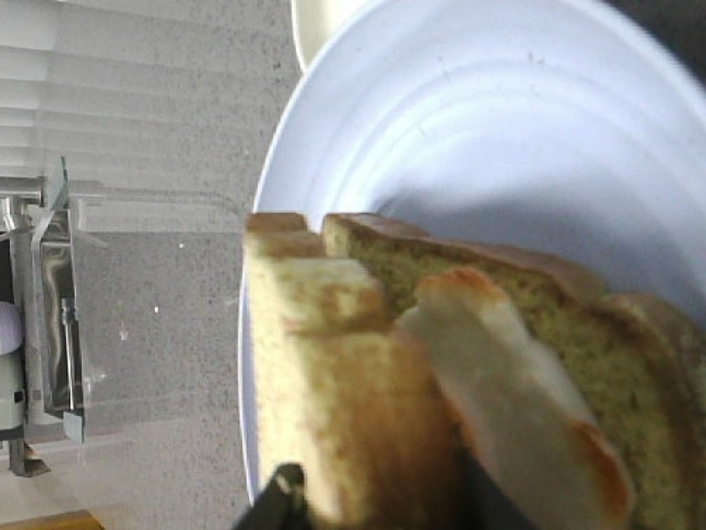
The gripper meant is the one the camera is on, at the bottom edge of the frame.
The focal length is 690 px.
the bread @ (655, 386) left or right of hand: right
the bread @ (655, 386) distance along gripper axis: 0.4 inches
